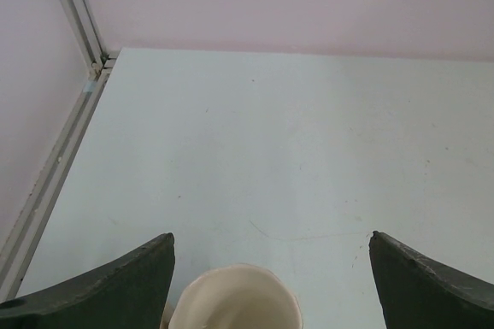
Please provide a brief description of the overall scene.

The view shows a mostly bare, pale work surface with a few faint marks and a pale wall behind it. A metal rail is visible on the left. At the bottom, a pale, rounded object is partly in view between two black gripper fingers.

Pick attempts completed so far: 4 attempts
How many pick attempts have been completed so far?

4 attempts

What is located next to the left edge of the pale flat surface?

A metal rail runs next to the left edge of the surface.

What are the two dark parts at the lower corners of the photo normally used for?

They are gripper fingers, normally used for grasping and holding objects.

how far in front of the tool tip is the metal rail at (x=51, y=166), along the approach
Measure in centimetres.

24.7cm

Left or right of the claw is the metal rail at (x=51, y=166)?

left

